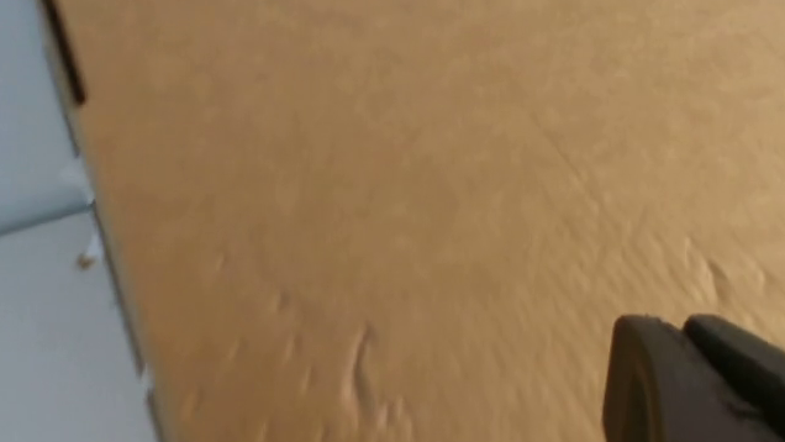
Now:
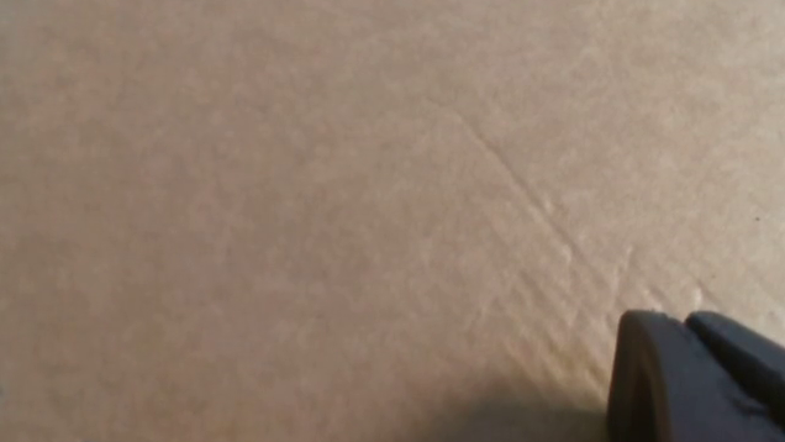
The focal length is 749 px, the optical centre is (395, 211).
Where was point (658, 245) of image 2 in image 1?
[661, 207]
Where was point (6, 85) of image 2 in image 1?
[220, 75]
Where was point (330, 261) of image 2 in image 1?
[433, 200]
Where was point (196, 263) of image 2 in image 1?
[346, 194]
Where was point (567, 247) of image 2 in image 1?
[596, 203]
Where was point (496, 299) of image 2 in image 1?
[545, 232]
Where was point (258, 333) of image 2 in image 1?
[387, 239]
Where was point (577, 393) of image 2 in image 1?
[597, 293]
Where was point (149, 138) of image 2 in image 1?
[314, 115]
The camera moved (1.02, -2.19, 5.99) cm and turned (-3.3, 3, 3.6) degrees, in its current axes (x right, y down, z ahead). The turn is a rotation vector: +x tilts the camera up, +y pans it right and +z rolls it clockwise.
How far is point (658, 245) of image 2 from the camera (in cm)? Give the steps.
In image 1: (661, 207)
Lens distortion: small
With the camera's turn undone = (661, 207) rotated by (3.3, -3, -3.6) degrees = (616, 149)
Disparity in y = 149 - 245 = -96 px
Pixels from centre = 149 - 211 = -62 px
Depth = (focal length * move down - pixels from centre * move ahead) / disparity = (749 * (-2.19) - (-62) * 5.99) / (-96) = (-1640.31 - (-371.38)) / (-96) = -1268.93 / (-96) = 13.2 cm
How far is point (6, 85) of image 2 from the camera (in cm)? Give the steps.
In image 1: (220, 75)
Lens distortion: small
With the camera's turn undone = (220, 75) rotated by (3.3, -3, -3.6) degrees = (166, 41)
Disparity in x = 166 - 6 = 160 px
Pixels from centre = 166 - 395 = -229 px
Depth = (focal length * move right - pixels from centre * move ahead) / disparity = (749 * 1.02 - (-229) * 5.99) / 160 = (763.98 - (-1371.71)) / 160 = 2135.69 / 160 = 13.3 cm
